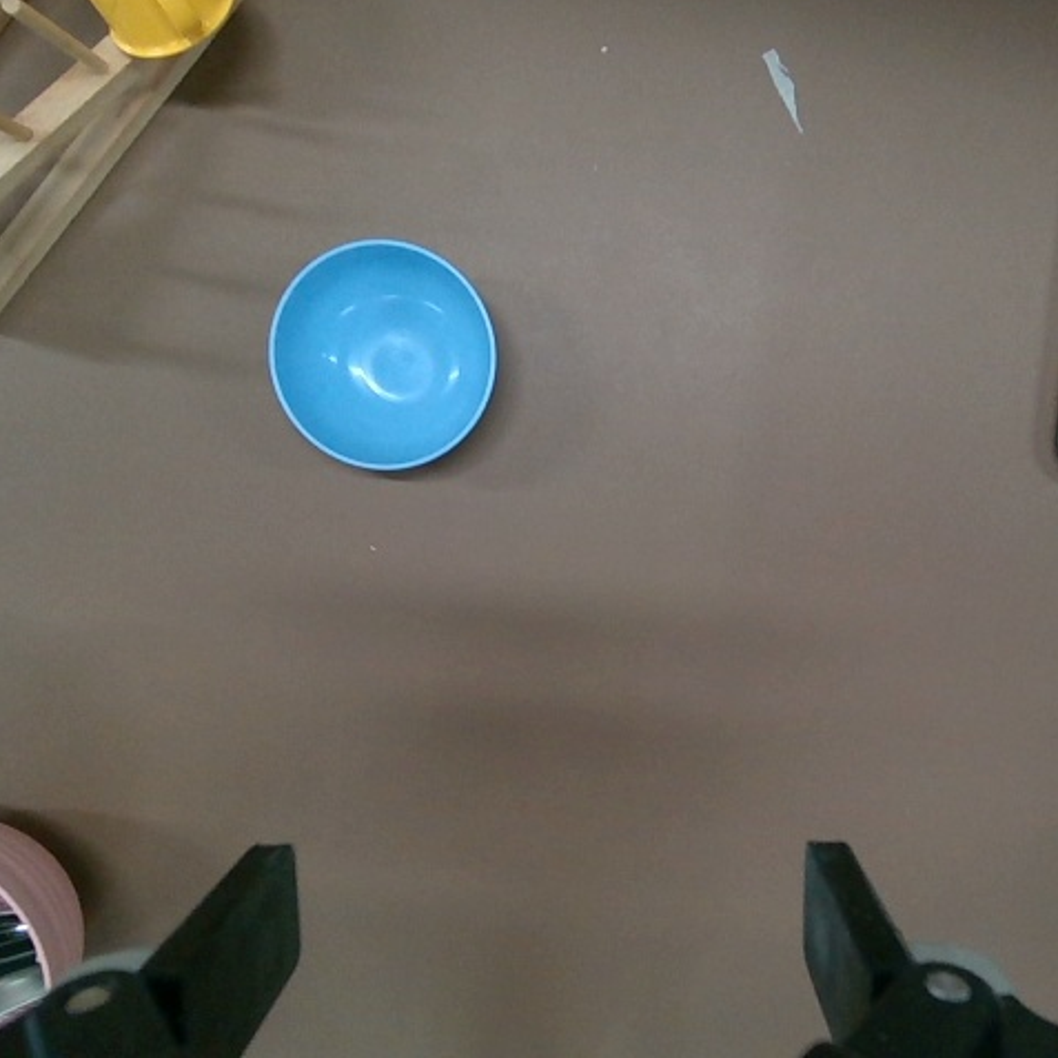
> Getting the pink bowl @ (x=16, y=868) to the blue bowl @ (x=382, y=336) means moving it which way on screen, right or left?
right
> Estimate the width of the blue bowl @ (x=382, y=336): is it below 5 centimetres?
no
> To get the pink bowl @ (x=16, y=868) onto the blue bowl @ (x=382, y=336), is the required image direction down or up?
up
